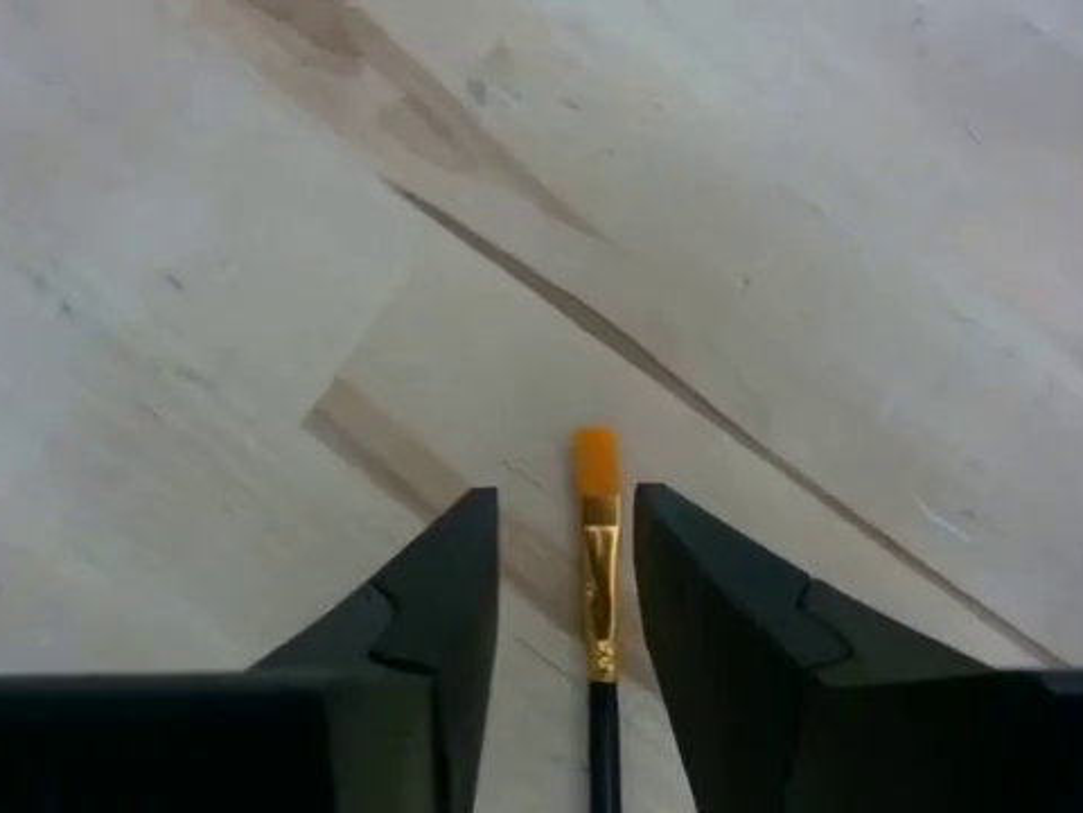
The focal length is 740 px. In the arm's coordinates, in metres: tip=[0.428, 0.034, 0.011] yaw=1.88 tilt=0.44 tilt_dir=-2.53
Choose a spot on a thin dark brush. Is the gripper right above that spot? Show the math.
Thin dark brush: pixel (596, 563)
Where the gripper would land: (588, 515)
Gap right in the picture ≈ 0.001 m
Gap up in the picture ≈ -0.009 m
Picture right, in the arm's axes = (cos(yaw), sin(yaw)) = (cos(1.88), sin(1.88)) = (-0.304, 0.953)
Picture up, in the arm's axes = (-sin(yaw), cos(yaw)) = (-0.953, -0.304)
Move = gap right × picture right + gap up × picture up = 0.001 × (-0.304, 0.953) + (-0.009) × (-0.953, -0.304) = (0.008, 0.004) m
Target = tip + move = (0.428, 0.034) + (0.008, 0.004) = (0.436, 0.038) m
Distance to move = √(0.008² + 0.004²) = 0.009 m
Lined up (within 0.02 m)? 0.009 < 0.02, so yes
